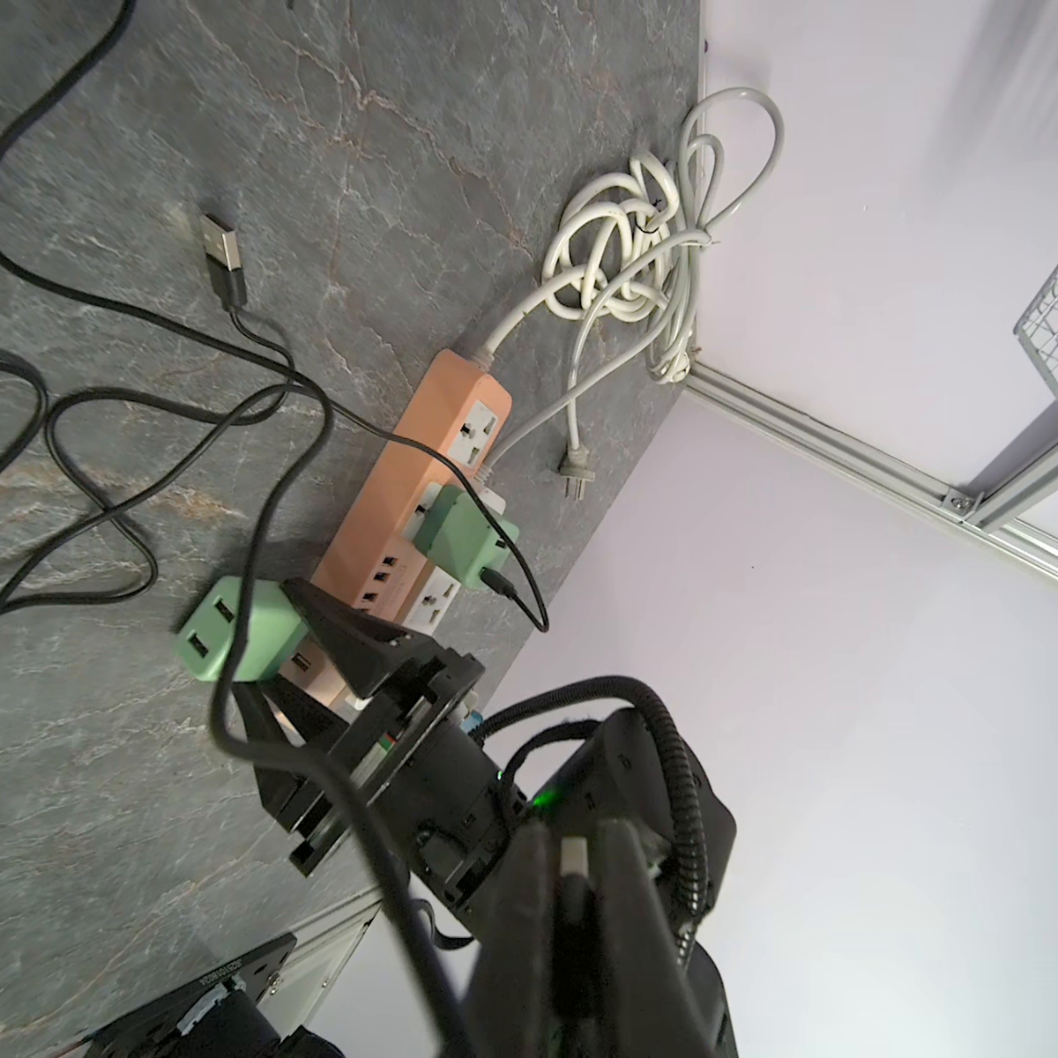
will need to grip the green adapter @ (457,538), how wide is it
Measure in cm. 4.9 cm
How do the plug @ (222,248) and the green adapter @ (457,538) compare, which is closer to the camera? The plug
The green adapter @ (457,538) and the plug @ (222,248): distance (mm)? 173 mm
